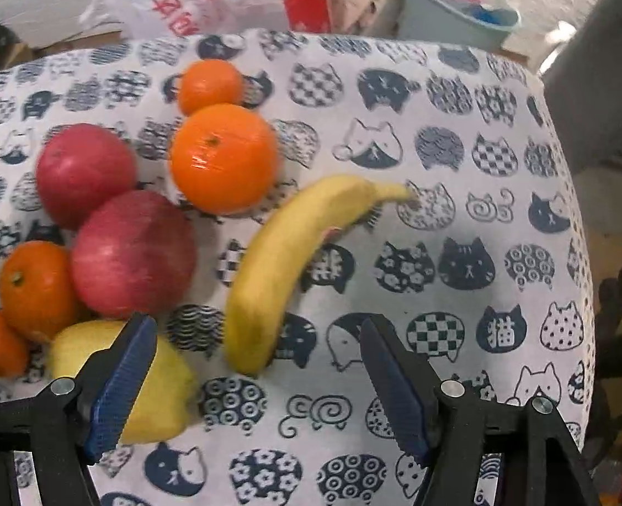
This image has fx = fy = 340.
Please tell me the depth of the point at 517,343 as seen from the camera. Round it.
19 cm
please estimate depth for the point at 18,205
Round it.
19 cm
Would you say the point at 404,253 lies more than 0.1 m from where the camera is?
Yes
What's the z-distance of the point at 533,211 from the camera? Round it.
21 cm
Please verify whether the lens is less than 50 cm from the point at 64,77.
Yes
